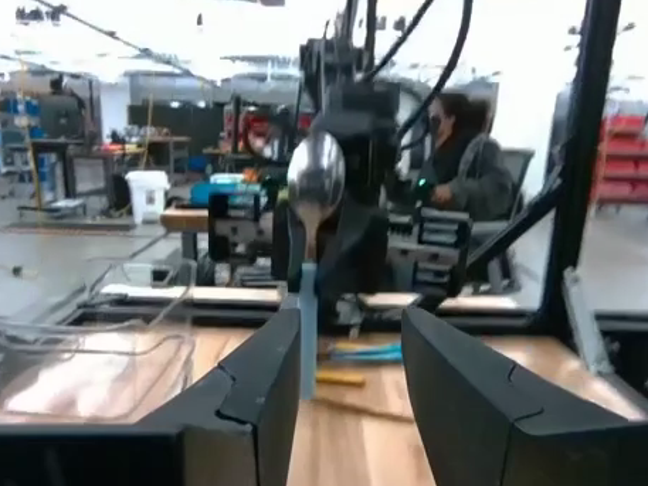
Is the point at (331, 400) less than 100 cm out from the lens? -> Yes
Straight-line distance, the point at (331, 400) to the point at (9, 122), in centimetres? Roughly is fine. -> 554 cm
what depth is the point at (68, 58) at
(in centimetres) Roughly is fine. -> 472 cm
